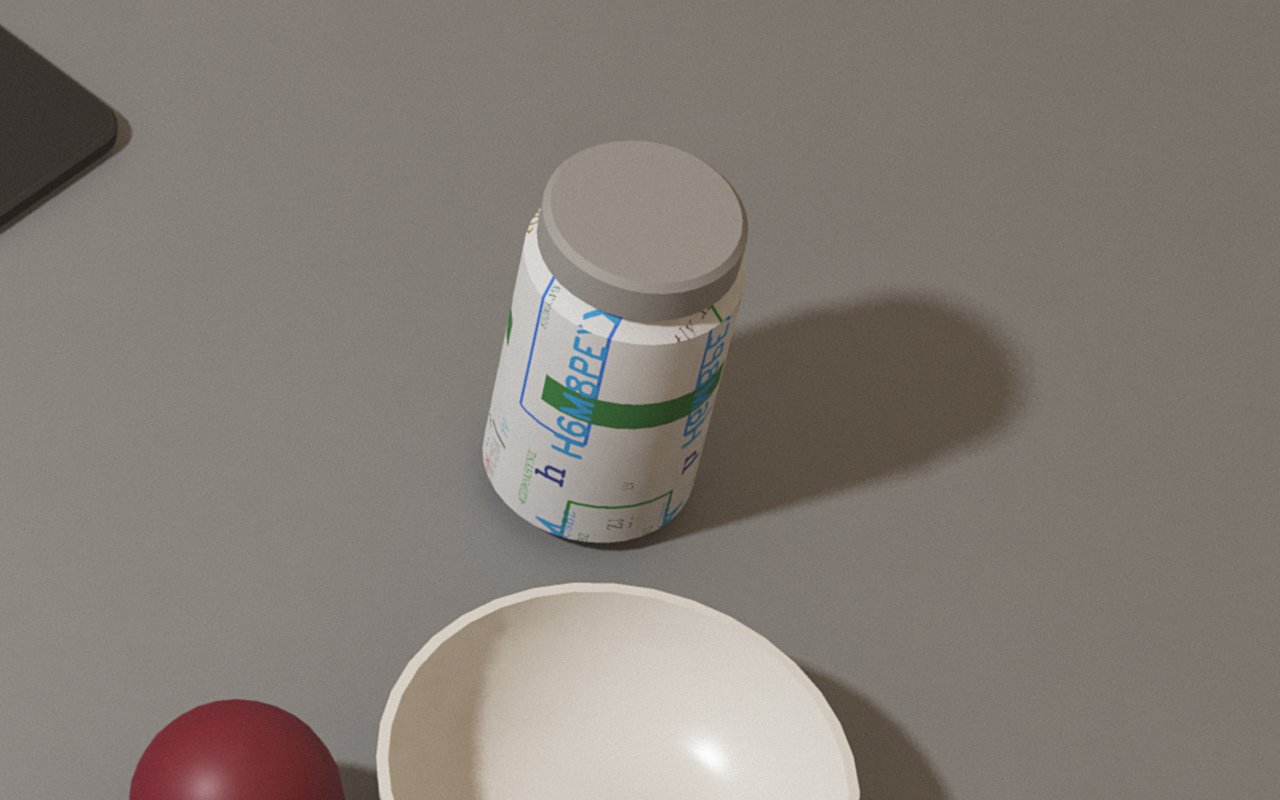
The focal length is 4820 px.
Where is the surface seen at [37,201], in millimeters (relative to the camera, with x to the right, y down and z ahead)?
(-179, -59, 1433)

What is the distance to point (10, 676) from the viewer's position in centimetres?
131.7

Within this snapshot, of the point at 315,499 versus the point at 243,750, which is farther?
the point at 315,499

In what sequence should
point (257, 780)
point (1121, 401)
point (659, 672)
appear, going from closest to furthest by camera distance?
point (257, 780)
point (659, 672)
point (1121, 401)

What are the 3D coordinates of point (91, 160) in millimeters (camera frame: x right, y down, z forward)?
(-164, -72, 1443)

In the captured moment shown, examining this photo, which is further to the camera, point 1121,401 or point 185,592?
point 1121,401

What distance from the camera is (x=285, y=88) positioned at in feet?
4.857

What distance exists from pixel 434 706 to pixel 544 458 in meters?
0.088

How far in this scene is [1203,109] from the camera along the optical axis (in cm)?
153.9

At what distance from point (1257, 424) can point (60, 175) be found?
366mm

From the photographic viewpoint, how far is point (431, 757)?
4.268 feet

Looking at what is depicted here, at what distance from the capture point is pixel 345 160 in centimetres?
146.4

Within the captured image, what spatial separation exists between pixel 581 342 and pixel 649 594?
71 mm

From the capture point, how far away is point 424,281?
1.437 meters

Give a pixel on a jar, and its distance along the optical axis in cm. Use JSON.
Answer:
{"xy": [616, 341], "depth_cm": 130.9}

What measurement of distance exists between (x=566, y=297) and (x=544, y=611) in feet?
0.282

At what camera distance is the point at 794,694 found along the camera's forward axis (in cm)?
131.0

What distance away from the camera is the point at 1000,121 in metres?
1.521
